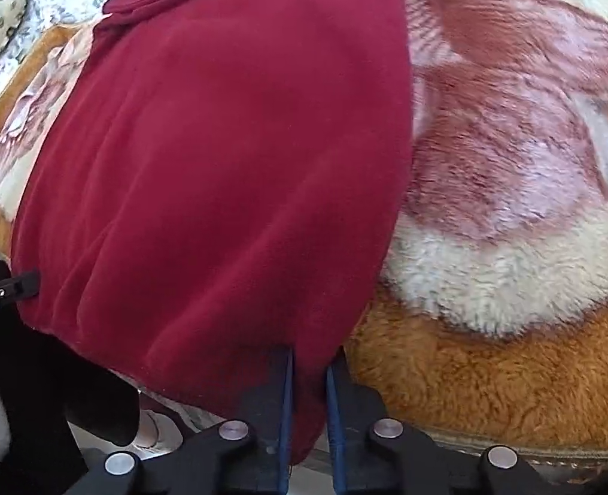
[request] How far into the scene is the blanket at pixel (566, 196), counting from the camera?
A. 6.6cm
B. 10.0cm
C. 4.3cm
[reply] B
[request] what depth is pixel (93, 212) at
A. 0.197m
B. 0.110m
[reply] A
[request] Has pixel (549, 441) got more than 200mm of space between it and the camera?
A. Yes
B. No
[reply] B
